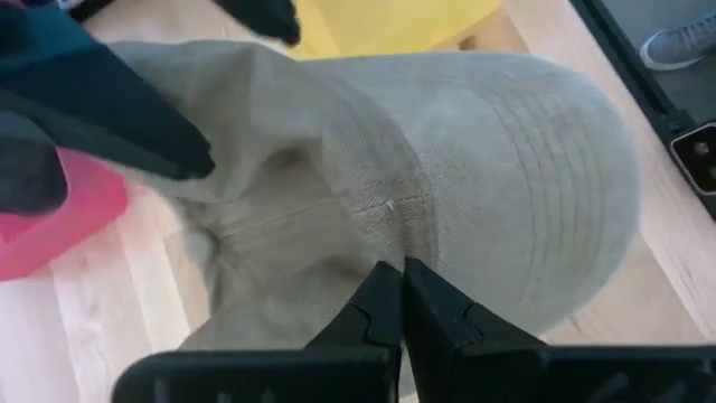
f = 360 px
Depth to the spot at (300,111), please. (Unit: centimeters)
Measured from the camera, the spot at (300,111) is 10.9 cm away.

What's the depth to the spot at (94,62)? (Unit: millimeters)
The z-distance from the camera to the spot at (94,62) is 107 mm.

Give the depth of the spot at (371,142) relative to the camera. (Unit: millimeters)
Seen from the camera, the spot at (371,142) lies at a depth of 108 mm.

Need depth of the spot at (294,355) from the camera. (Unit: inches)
The depth of the spot at (294,355) is 1.4 in.

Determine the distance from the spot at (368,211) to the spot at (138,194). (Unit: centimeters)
Straight-line distance, the spot at (368,211) to the spot at (138,194): 35.8 cm.

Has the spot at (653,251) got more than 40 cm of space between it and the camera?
no

